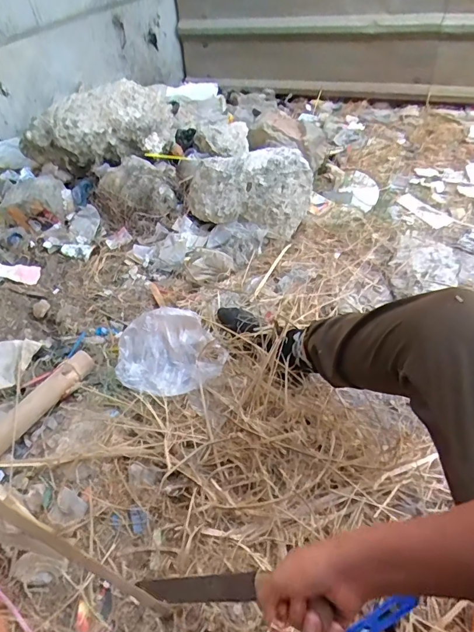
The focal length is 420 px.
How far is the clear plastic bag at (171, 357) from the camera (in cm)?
85.1
